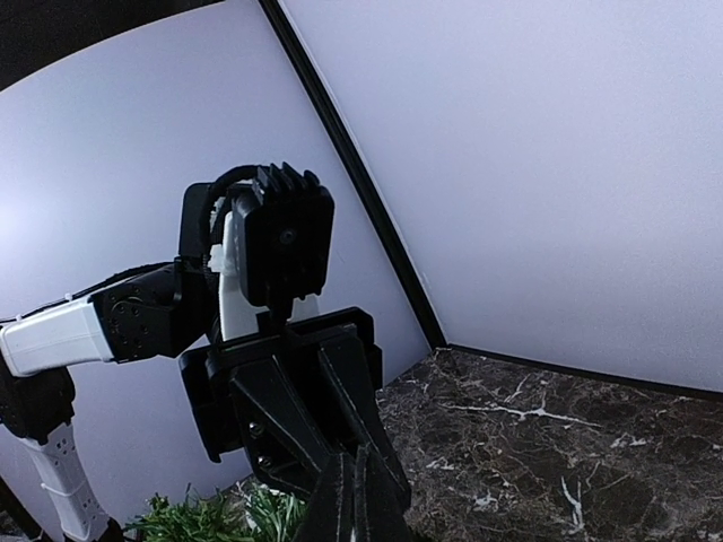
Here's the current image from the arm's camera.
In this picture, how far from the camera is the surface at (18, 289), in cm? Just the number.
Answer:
53.7
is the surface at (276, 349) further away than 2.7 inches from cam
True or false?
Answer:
True
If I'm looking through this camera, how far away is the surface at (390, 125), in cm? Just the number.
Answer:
66.8
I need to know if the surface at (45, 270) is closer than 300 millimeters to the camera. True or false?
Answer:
False
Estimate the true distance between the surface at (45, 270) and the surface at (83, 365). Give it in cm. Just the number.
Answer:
19.0
